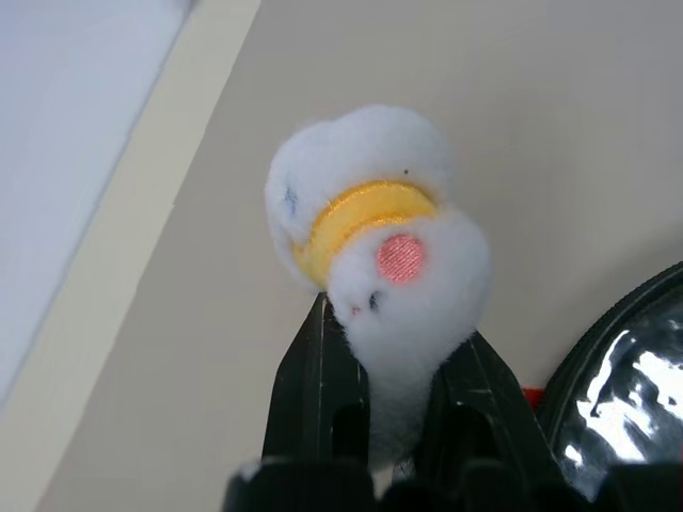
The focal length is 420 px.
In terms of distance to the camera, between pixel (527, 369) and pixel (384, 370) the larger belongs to pixel (527, 369).
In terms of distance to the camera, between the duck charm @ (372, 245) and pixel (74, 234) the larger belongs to pixel (74, 234).
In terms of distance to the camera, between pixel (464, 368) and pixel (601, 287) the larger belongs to pixel (601, 287).
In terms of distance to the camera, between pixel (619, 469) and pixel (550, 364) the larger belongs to pixel (550, 364).
